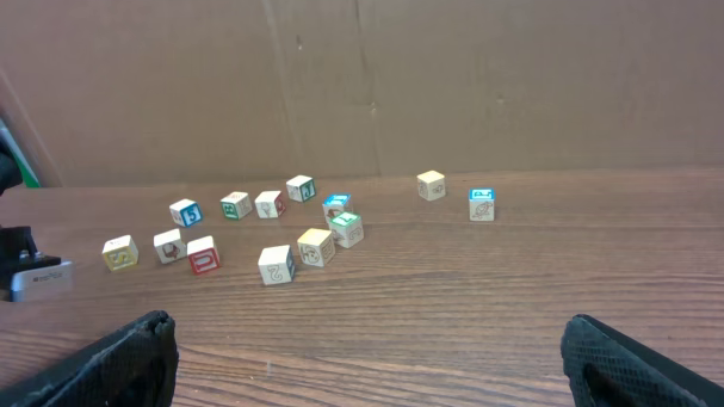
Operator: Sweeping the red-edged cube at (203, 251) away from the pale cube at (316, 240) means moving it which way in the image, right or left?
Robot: Left
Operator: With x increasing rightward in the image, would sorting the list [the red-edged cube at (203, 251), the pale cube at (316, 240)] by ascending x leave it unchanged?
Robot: Yes
